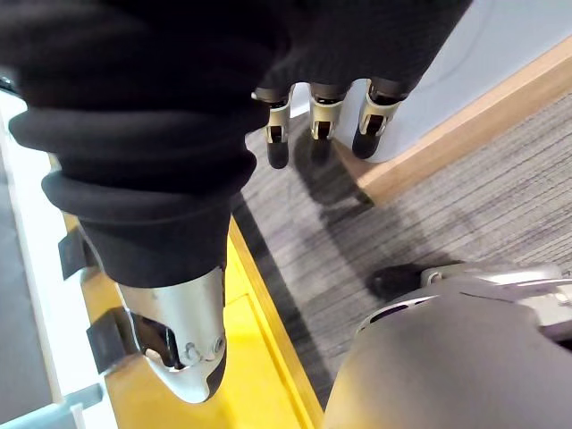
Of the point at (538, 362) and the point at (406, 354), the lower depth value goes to the point at (538, 362).
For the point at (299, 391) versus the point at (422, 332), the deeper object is the point at (299, 391).
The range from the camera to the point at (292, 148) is 66.6 cm.
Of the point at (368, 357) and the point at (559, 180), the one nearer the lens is the point at (368, 357).
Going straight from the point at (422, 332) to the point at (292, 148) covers 59.5 cm.
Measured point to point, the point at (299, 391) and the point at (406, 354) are 37.0 cm apart.
